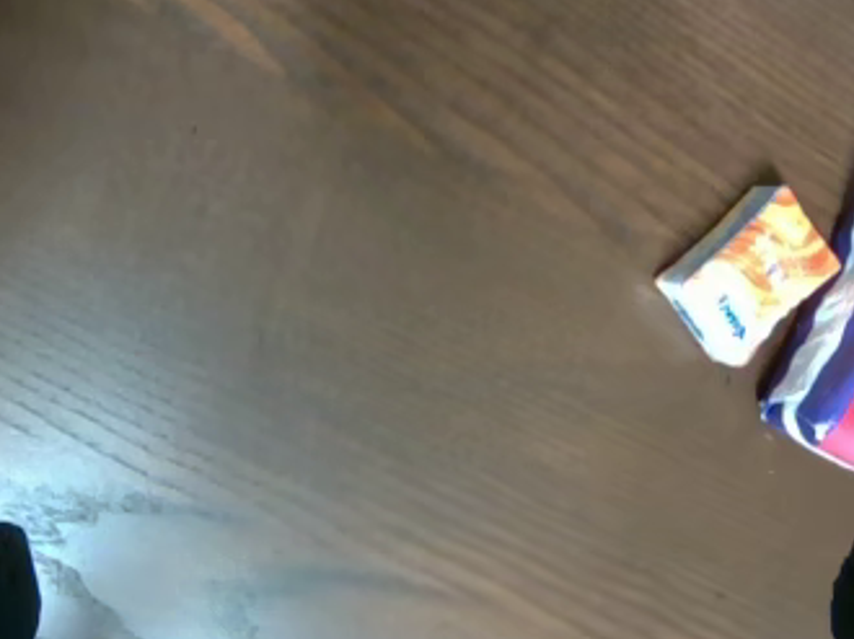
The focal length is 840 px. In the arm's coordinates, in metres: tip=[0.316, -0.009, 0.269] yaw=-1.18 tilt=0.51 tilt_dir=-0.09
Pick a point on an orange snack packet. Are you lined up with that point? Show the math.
Orange snack packet: at (762, 262)
Going straight down, the gripper lands at: (264, 349)
Error right in the picture ≈ 0.221 m
Error up in the picture ≈ 0.040 m
Picture right, in the arm's axes = (cos(yaw), sin(yaw)) = (cos(-1.18), sin(-1.18)) = (0.381, -0.925)
Picture up, in the arm's axes = (-sin(yaw), cos(yaw)) = (0.925, 0.381)
Move = error right · picture right + error up · picture up = 0.221 · (0.381, -0.925) + 0.040 · (0.925, 0.381) = (0.121, -0.189) m
Goal = tip + move = (0.316, -0.009) + (0.121, -0.189) = (0.437, -0.198) m
Distance to move = √(0.121² + (-0.189)²) = 0.224 m
Lined up (within 0.02 m)? 0.224 ≥ 0.02, so no
